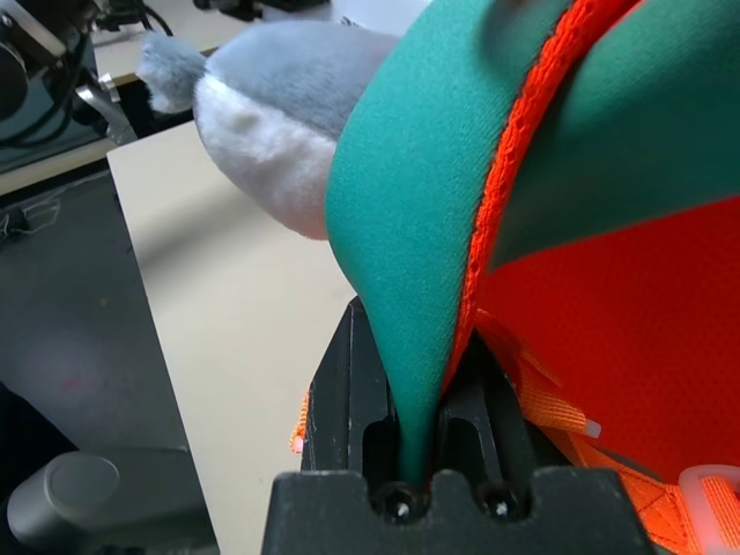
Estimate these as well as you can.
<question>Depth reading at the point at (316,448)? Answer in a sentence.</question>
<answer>The depth of the point at (316,448) is 76 millimeters.</answer>
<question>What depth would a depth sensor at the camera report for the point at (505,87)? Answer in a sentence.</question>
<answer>The depth of the point at (505,87) is 74 millimeters.</answer>
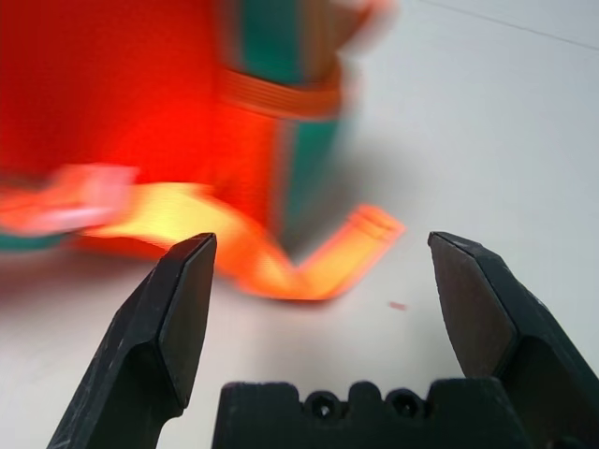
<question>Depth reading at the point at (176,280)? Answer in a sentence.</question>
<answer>The depth of the point at (176,280) is 88 millimeters.</answer>
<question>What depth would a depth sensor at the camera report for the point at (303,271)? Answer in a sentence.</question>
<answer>The depth of the point at (303,271) is 204 millimeters.</answer>
